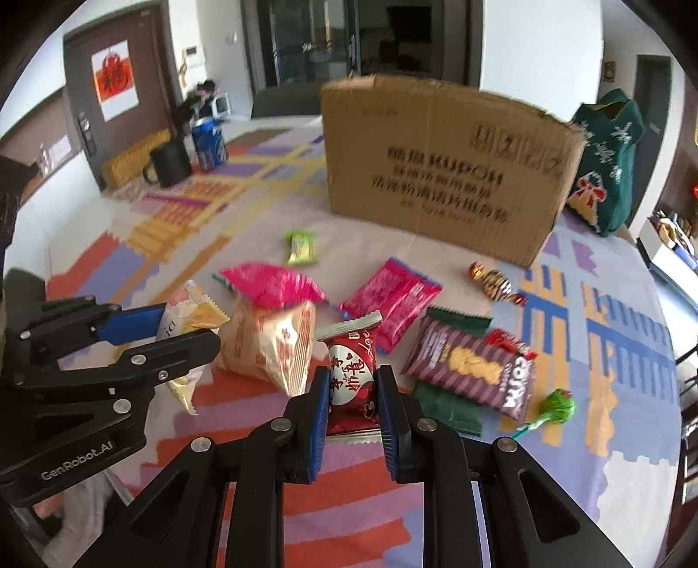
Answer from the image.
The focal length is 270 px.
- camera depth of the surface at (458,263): 24.3 cm
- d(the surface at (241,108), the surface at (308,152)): 183.5 cm
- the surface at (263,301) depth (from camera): 16.0 cm
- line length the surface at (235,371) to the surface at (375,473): 11.1 cm
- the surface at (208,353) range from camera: 11.6 cm
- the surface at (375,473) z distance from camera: 13.6 cm
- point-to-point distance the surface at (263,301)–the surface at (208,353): 5.3 cm
